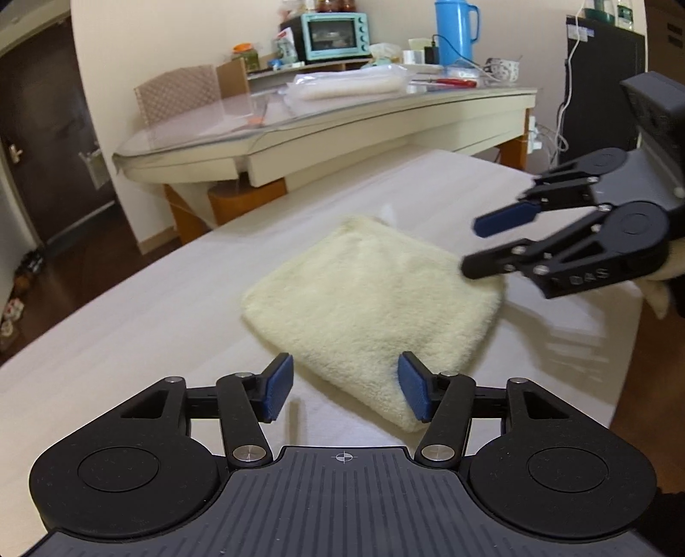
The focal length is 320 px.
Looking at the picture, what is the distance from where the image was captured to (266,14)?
51.60 inches

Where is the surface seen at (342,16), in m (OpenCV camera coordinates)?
(0.003, -1.470, 1.326)

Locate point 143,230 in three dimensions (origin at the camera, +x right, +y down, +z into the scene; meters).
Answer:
(-1.130, -0.290, 1.554)

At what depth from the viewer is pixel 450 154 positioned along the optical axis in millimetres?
435

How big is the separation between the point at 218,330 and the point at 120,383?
0.291 ft

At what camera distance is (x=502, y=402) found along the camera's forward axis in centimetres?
8.5

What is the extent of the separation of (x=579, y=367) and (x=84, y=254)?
262.1 centimetres

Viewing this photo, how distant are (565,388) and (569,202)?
0.425ft

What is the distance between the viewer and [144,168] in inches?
14.88

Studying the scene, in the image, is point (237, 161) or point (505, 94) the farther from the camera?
point (505, 94)

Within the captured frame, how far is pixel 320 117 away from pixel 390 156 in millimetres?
142

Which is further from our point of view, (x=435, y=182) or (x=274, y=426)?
(x=435, y=182)

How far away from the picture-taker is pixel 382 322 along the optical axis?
179 mm

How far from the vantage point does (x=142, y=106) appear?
1118 millimetres

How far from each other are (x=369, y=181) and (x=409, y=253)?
185 millimetres

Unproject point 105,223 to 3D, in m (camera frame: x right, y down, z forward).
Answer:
(-2.009, -0.496, 2.132)

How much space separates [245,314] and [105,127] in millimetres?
1648

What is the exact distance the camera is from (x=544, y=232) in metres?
0.260

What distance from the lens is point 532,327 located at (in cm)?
18.1

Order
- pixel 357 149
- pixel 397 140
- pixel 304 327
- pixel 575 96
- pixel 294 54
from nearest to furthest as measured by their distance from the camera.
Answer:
pixel 304 327
pixel 357 149
pixel 397 140
pixel 575 96
pixel 294 54

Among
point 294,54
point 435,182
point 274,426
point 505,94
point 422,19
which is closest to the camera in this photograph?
point 274,426

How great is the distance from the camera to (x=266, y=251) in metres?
0.288
